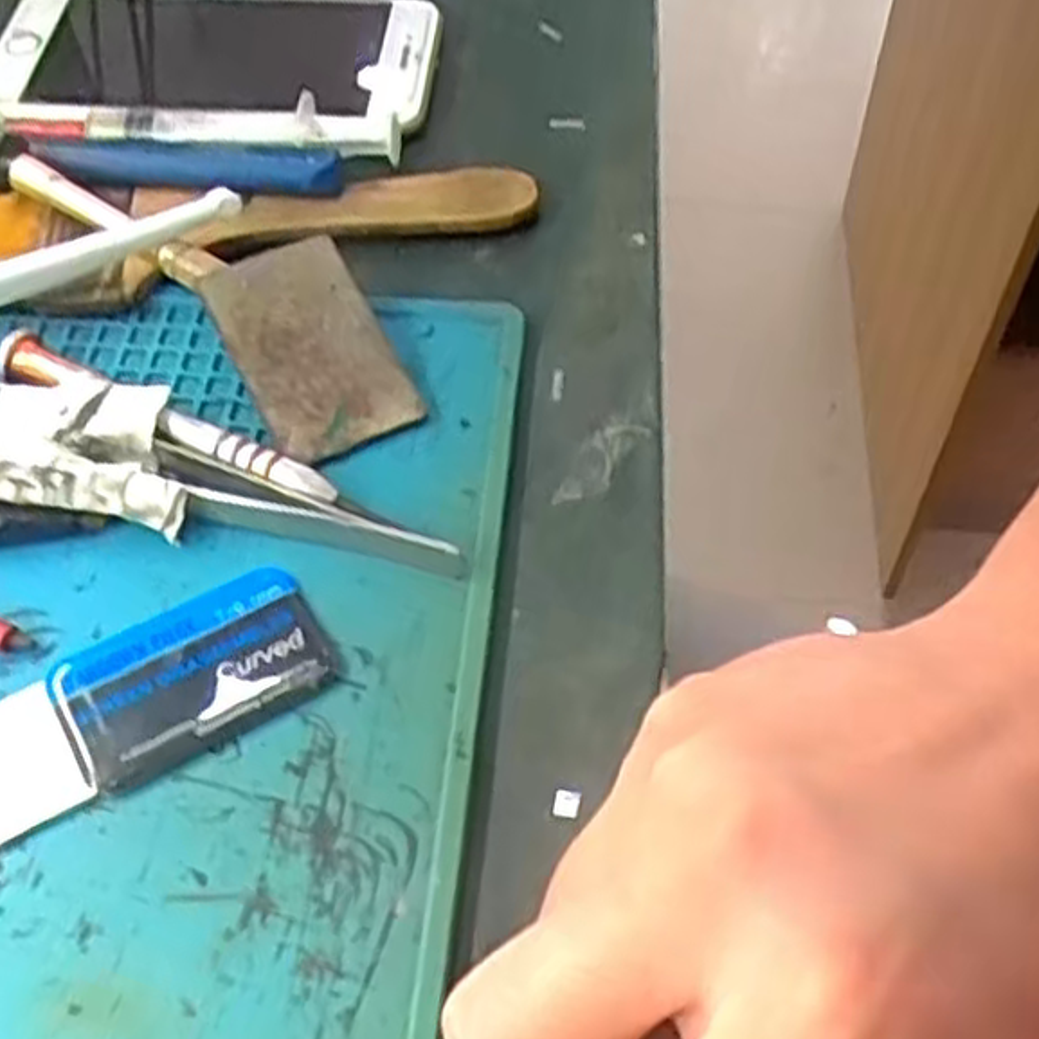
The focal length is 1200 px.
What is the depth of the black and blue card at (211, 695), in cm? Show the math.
Endpoints: (73, 751), (327, 632)
True size: about 5.9 cm
Size in the image = sqrt((327 - 73)^2 + (751 - 632)^2) = 280 px
Depth = focal length * true size / size in the image = 1200 * 5.9 / 280 = 25.3 cm
